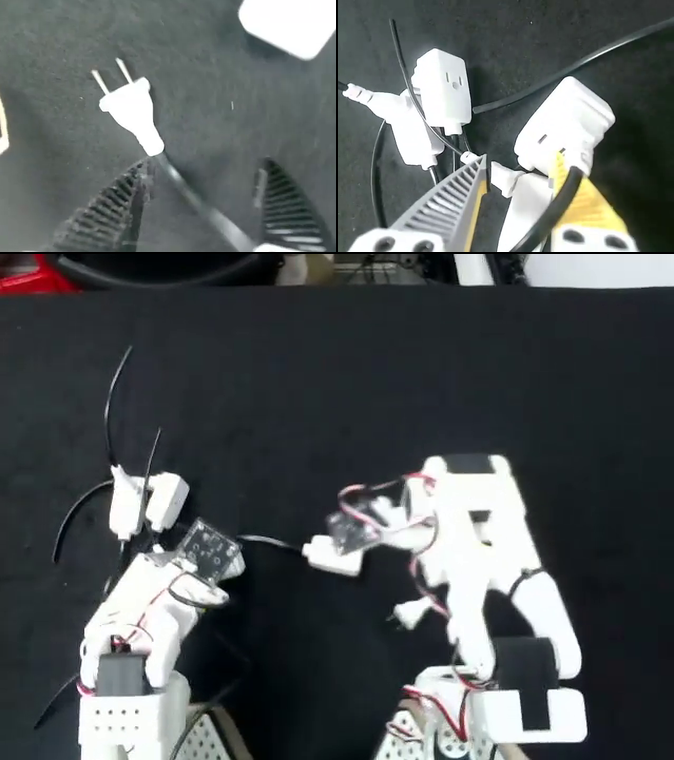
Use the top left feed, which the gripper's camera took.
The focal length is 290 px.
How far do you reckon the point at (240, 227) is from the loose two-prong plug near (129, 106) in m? 0.102m
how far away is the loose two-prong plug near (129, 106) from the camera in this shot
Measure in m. 0.149m
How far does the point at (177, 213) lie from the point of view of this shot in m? 0.178m
